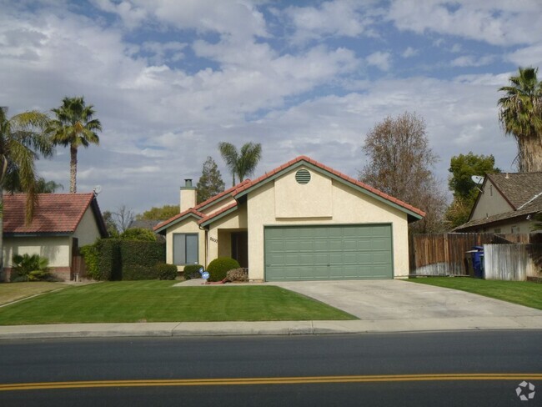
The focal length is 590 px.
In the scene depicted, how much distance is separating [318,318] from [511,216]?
17.7 m

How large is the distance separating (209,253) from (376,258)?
855 cm

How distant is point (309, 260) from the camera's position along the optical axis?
24.4m

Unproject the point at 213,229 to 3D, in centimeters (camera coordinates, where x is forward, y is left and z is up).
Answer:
(2761, 266, -122)

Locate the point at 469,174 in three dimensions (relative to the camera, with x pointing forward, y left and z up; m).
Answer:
(55.28, -18.51, 2.68)

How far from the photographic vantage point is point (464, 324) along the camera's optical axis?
14047 millimetres

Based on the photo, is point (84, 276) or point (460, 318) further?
point (84, 276)

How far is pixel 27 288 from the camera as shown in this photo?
23438 mm

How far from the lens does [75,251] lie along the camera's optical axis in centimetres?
3008

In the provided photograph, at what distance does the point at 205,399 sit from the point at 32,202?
2267 cm

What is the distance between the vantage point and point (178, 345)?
12.0 meters

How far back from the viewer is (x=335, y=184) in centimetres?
2450

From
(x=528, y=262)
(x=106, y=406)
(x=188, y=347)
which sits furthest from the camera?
(x=528, y=262)

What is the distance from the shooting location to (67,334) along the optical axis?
13.7 m

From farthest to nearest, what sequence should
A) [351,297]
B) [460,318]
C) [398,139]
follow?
[398,139], [351,297], [460,318]

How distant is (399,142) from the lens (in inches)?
1721

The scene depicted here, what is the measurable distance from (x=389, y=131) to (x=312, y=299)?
28.1 meters

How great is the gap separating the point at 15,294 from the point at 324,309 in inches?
458

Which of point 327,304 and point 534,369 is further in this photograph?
point 327,304

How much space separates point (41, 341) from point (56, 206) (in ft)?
63.6

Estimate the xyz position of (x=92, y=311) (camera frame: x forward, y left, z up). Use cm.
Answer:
(1631, 489, -297)

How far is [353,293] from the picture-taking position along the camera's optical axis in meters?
19.4

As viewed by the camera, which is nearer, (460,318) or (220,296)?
(460,318)
